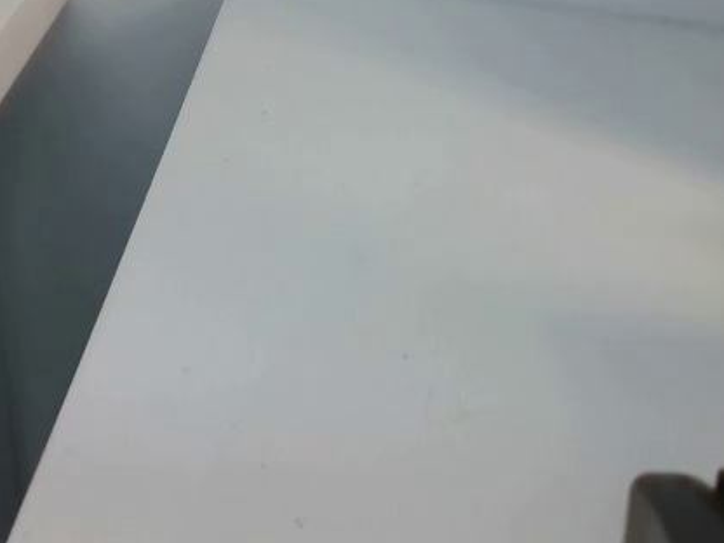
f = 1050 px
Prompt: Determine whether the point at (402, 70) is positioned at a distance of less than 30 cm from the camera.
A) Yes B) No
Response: B

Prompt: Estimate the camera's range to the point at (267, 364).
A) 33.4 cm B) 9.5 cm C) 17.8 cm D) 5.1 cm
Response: A

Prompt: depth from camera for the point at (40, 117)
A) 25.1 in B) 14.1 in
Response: A

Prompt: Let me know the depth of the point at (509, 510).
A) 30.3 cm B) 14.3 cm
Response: A

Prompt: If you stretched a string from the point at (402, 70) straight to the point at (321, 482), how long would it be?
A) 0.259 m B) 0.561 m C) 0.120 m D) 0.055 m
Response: A

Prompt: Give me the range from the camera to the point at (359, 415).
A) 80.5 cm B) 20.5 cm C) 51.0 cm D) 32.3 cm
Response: D

